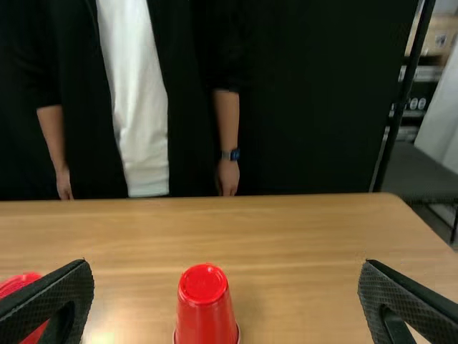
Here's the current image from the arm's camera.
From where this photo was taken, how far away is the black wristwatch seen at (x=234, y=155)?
0.762m
